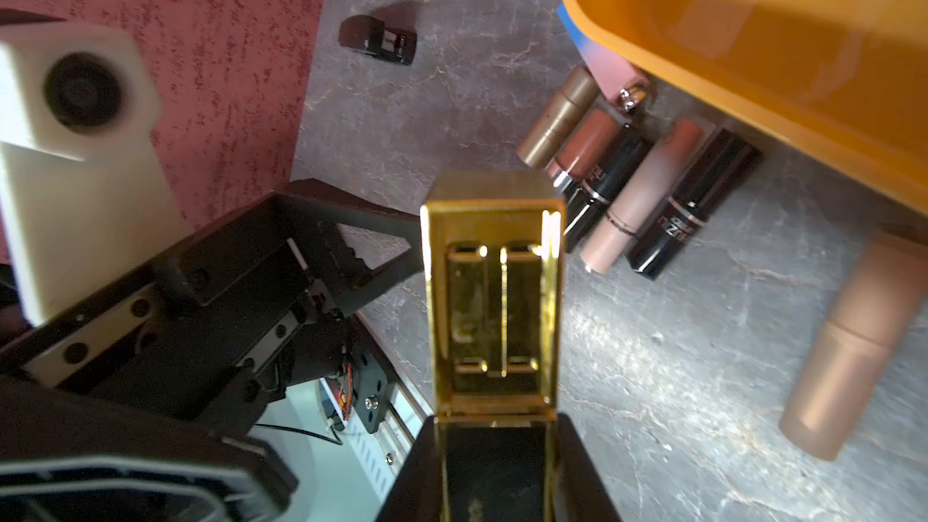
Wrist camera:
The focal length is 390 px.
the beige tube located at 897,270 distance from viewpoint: 13.9 cm
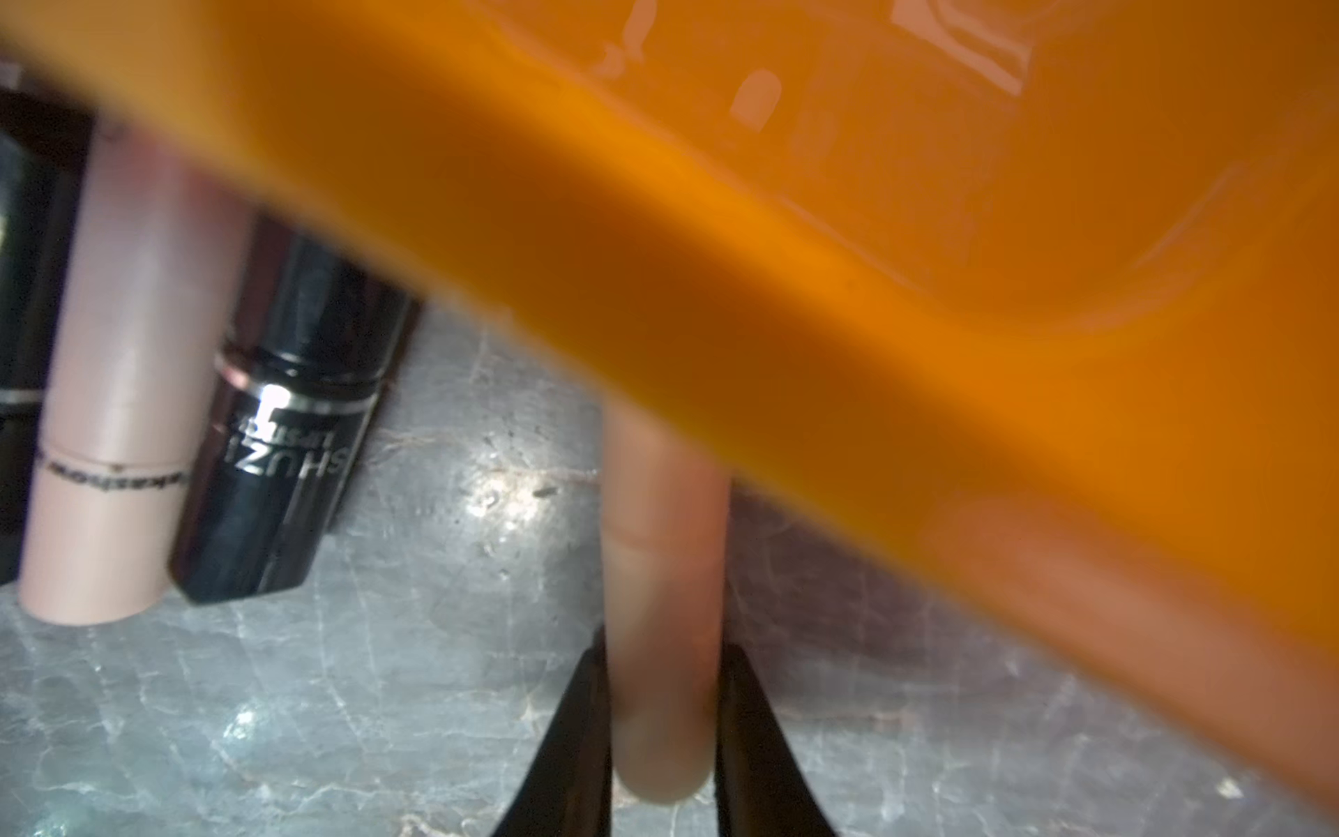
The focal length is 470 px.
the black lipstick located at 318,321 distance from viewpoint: 6.5 cm
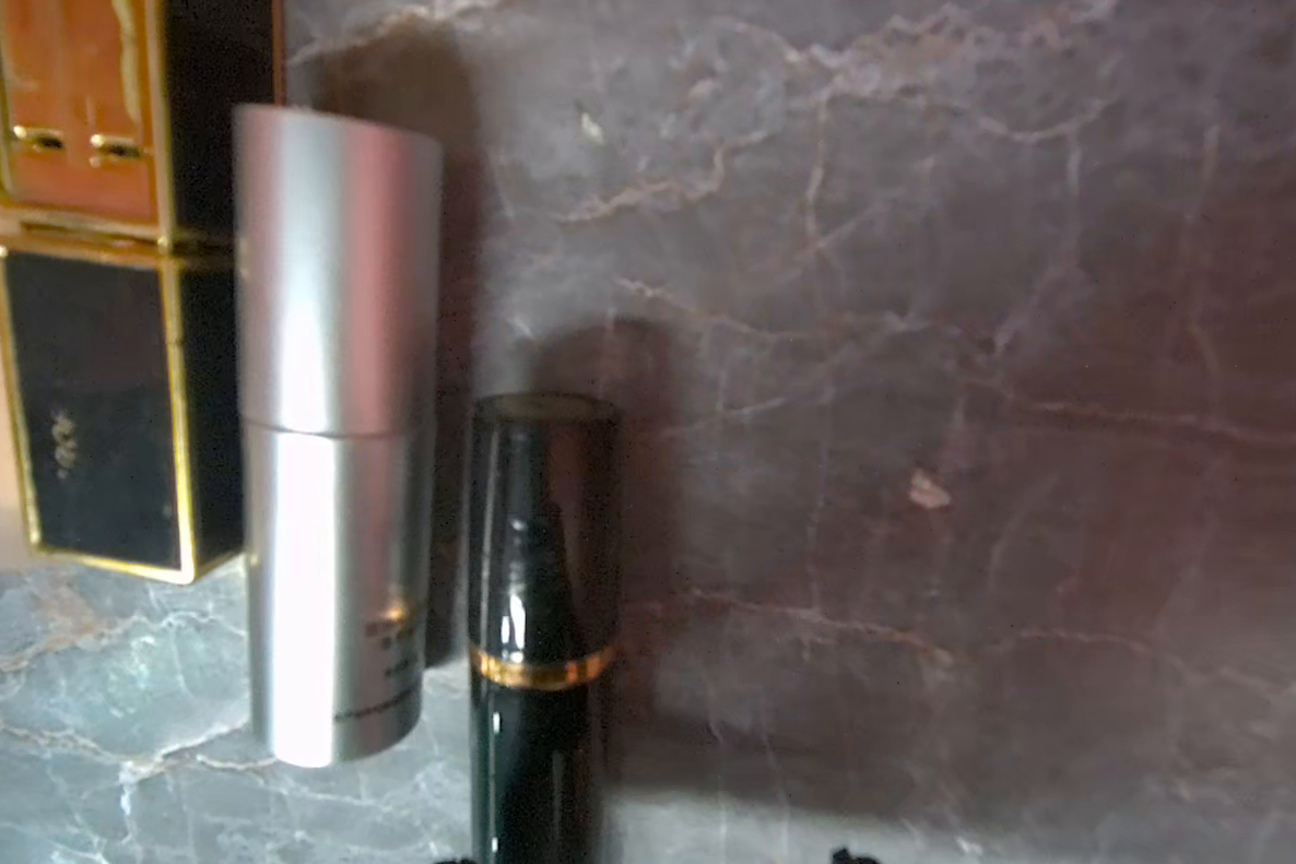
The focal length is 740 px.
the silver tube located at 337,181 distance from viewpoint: 8.1 cm
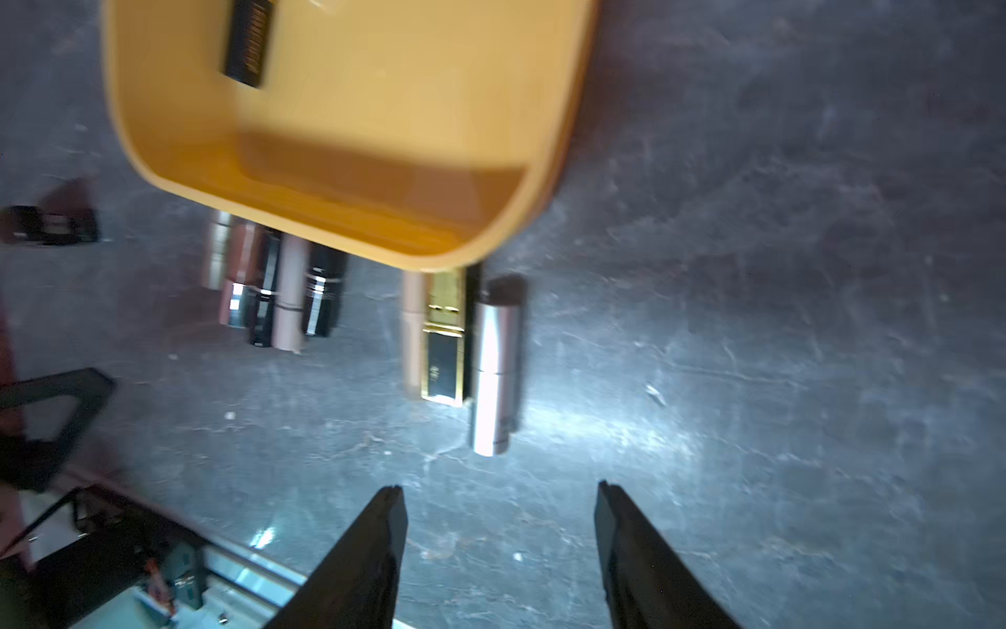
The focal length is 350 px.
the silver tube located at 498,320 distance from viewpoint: 17.5 cm
